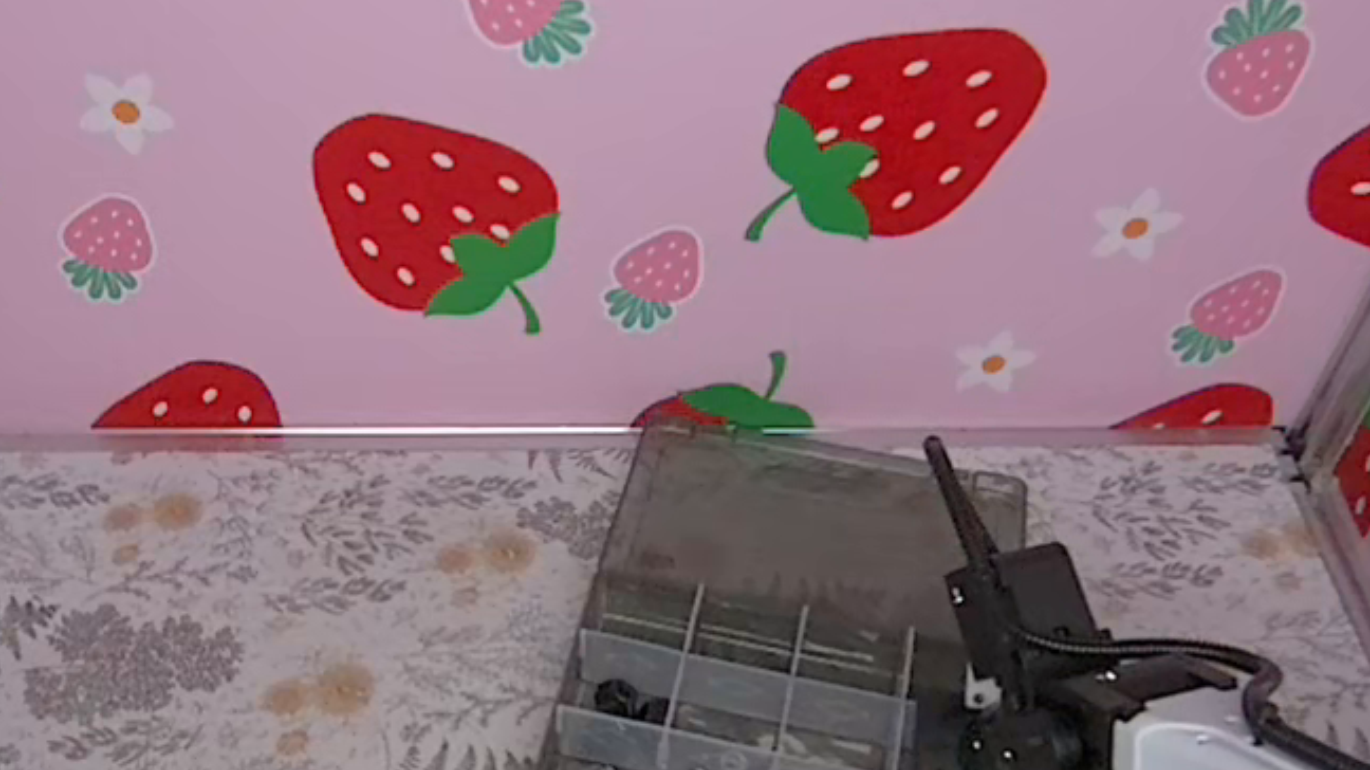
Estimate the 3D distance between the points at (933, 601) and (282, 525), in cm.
49.3
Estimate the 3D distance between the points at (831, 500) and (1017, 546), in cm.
14.4
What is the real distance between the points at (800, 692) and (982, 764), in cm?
20.7
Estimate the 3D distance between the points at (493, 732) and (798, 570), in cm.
27.1
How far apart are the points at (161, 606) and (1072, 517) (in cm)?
69.8
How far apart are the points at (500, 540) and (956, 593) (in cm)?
44.8
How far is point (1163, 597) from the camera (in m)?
1.146
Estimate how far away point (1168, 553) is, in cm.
116.8
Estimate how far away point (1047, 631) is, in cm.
76.2
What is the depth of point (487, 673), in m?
1.096
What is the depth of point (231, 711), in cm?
107.3
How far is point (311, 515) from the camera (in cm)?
119.1
